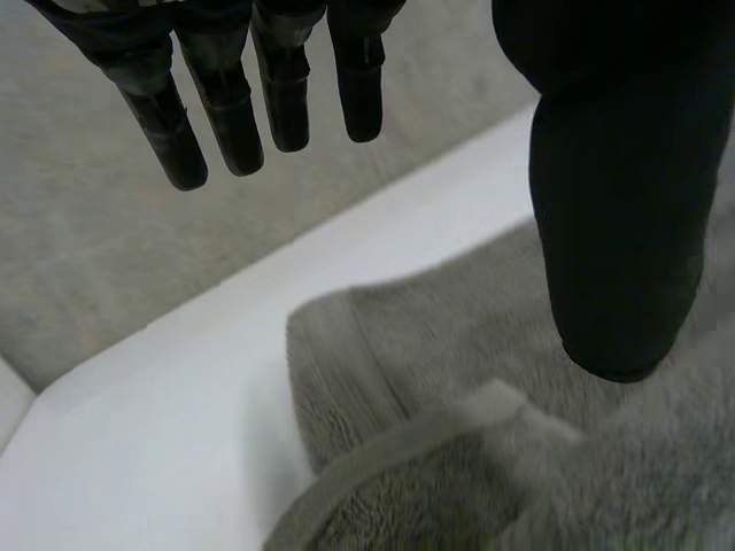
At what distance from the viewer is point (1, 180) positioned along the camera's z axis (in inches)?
20.51

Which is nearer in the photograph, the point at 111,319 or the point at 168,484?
the point at 168,484

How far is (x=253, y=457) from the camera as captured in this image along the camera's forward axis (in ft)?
0.950

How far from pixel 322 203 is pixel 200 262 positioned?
0.634 feet

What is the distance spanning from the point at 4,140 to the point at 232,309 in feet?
1.063

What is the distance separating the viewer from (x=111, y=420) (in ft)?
1.372

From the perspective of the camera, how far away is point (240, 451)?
0.981 ft

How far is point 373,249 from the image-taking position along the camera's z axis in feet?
1.668

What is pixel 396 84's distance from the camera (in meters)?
0.675

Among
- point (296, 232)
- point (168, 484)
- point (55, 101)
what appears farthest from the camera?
point (296, 232)

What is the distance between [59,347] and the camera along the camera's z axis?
0.586 m

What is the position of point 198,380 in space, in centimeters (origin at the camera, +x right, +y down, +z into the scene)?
(-15.7, 9.3, 41.3)

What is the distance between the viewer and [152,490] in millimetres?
303

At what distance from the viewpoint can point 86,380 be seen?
1.758 feet

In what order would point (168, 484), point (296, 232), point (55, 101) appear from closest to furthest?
point (168, 484) → point (55, 101) → point (296, 232)

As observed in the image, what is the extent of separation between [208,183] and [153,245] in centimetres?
11.1

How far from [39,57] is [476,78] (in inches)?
23.28

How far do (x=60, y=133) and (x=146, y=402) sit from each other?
34.8cm

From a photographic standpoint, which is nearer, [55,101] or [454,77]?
[55,101]

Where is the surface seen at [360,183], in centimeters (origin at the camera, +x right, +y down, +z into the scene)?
(-1.3, -14.7, 68.9)

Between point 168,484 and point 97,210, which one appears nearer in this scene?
point 168,484

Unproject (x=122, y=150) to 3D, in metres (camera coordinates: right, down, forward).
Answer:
(-0.308, -0.161, 0.559)

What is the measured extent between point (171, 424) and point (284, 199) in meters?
0.370
